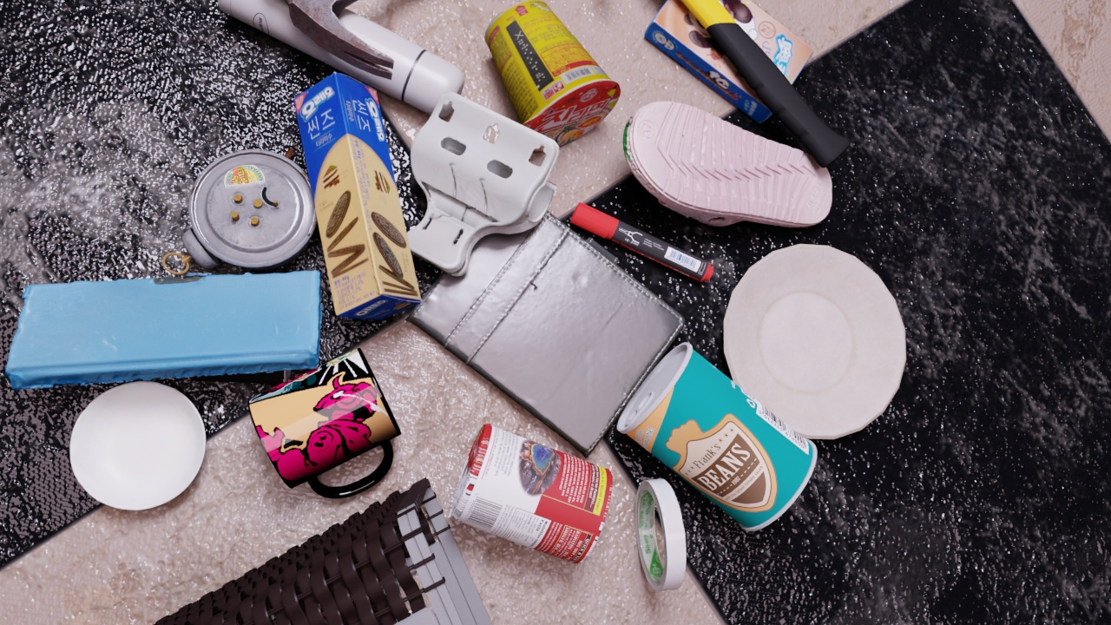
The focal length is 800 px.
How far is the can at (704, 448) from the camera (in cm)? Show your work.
Edge pixels: (645, 379), (797, 497)
Physical span ≈ 17.2 cm
Span in the image = √((797 - 645)² + (497 - 379)²) = 192 px
Distance from the camera = focal length · physical span / span in the image = 800 · 17.2 / 192 = 71.7 cm
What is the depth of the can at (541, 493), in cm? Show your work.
Edge pixels: (464, 467), (604, 520)
Physical span ≈ 12.8 cm
Span in the image = √((604 - 464)² + (520 - 467)²) = 150 px
Distance from the camera = focal length · physical span / span in the image = 800 · 12.8 / 150 = 68.3 cm
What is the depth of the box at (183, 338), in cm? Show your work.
Edge pixels: (11, 340), (321, 322)
Physical span ≈ 25.6 cm
Span in the image = √((321 - 11)² + (340 - 322)²) = 311 px
Distance from the camera = focal length · physical span / span in the image = 800 · 25.6 / 311 = 65.9 cm
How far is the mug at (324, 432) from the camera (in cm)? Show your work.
Edge pixels: (300, 375), (356, 493)
Physical span ≈ 11.0 cm
Span in the image = √((356 - 300)² + (493 - 375)²) = 131 px
Distance from the camera = focal length · physical span / span in the image = 800 · 11.0 / 131 = 67.2 cm
